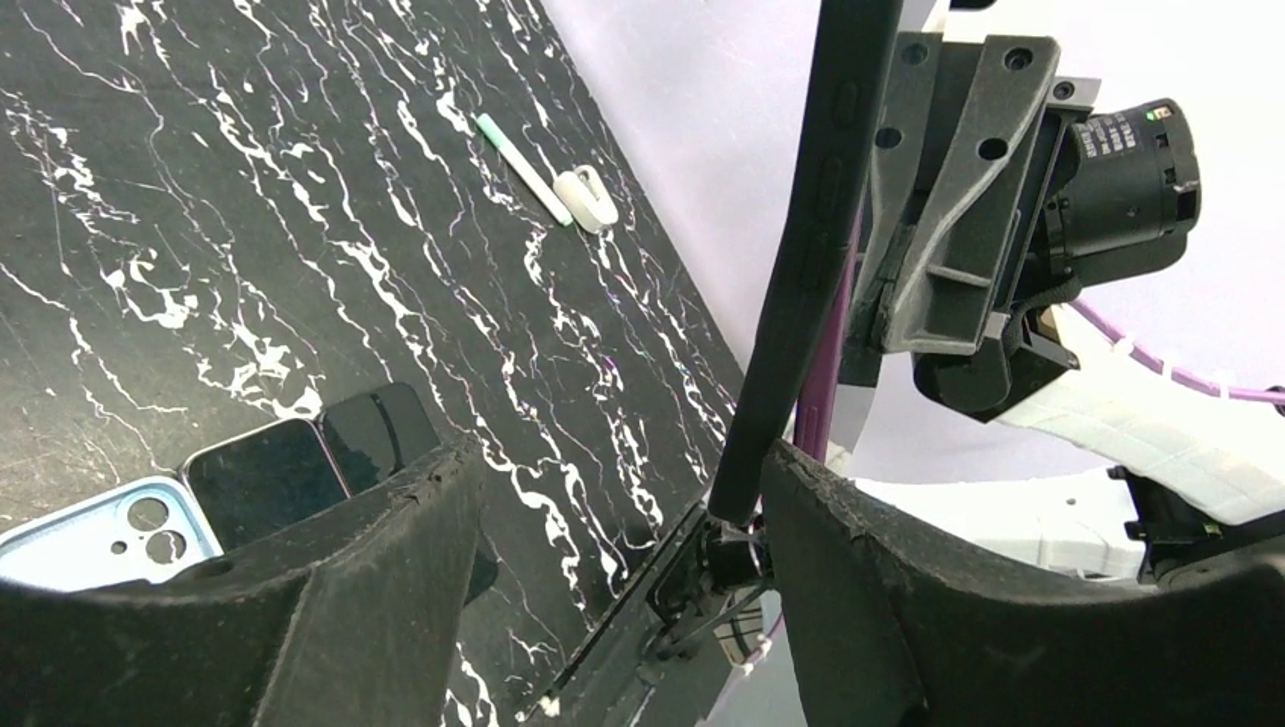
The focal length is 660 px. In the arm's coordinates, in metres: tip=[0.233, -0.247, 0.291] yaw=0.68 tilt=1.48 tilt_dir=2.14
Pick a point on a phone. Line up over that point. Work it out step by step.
Phone: pixel (265, 480)
Where the gripper would land: (190, 612)
Offset right in the image ≈ 0.012 m
Offset up in the image ≈ 0.067 m
Image right, in the arm's axes = (cos(yaw), sin(yaw)) = (cos(0.68), sin(0.68)) = (0.778, 0.629)
Image up, in the arm's axes = (-sin(yaw), cos(yaw)) = (-0.629, 0.778)
Move = offset right · image right + offset up · image up = 0.012 · (0.778, 0.629) + 0.067 · (-0.629, 0.778) = (-0.033, 0.060) m
Goal = tip + move = (0.233, -0.247) + (-0.033, 0.060) = (0.200, -0.187) m
Distance to move = √((-0.033)² + 0.060²) = 0.068 m
Lined up before the move (within 0.02 m)? 0.068 ≥ 0.02, so no
